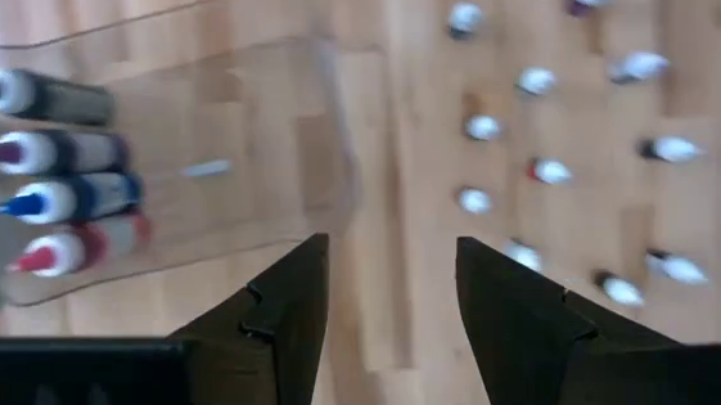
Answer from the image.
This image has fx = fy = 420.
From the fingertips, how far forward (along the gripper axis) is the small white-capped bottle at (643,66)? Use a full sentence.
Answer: The fingertips would come level with the small white-capped bottle at (643,66) after a forward move of 8.8 in.
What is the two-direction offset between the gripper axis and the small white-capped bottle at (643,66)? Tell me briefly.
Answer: Move the gripper 7.8 in right and 1.3 in up.
